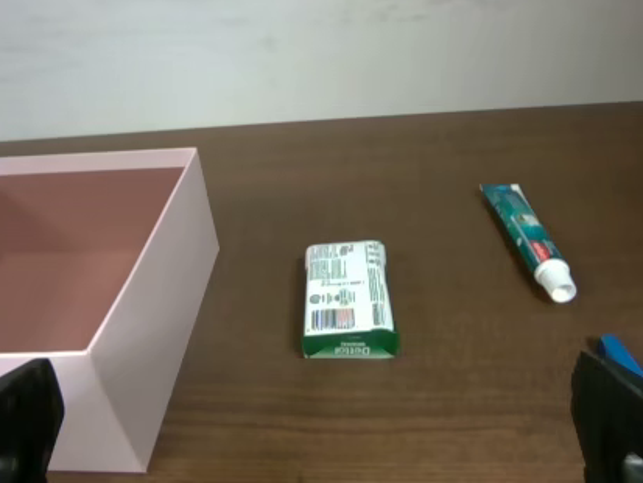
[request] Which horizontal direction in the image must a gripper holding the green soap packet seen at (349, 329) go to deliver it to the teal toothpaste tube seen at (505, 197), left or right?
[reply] right
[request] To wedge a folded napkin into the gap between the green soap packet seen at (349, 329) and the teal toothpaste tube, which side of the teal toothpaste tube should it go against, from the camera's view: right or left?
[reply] left
